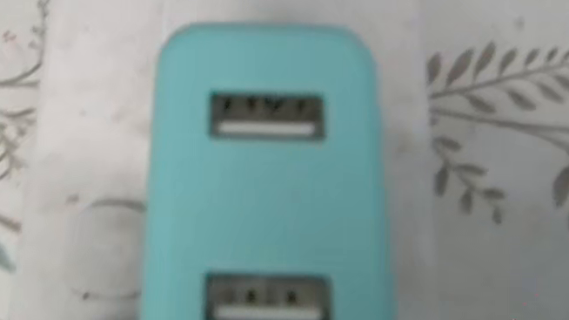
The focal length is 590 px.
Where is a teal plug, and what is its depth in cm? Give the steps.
Pixel: (269, 278)
Edges: (146, 225), (387, 236)
Apparent span = √((387 - 146)² + (236 - 225)²) = 241 px
Physical span ≈ 2.6 cm
Distance = focal length × physical span / apparent span = 590 × 2.6 / 241 = 6.4 cm
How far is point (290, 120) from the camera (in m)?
0.067
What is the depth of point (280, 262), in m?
0.062
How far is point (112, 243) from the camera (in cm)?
10.7
